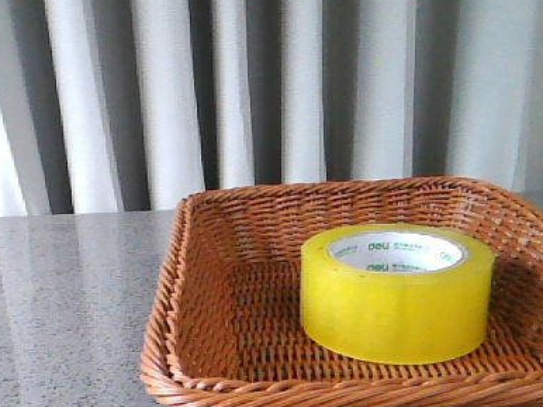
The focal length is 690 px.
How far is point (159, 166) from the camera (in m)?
0.771
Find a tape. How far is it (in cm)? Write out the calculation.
Pixel: (397, 292)
Edge pixels: (300, 291), (489, 298)
Span in pixels = √((489 − 300)² + (298 − 291)²) = 189 px
Physical span ≈ 10.8 cm
Distance from the camera = focal length × physical span ÷ span in pixels = 690 × 10.8 ÷ 189 = 39.4 cm
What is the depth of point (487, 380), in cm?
25.4
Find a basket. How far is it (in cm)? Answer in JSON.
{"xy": [373, 392], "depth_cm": 25.1}
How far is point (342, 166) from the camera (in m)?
0.792
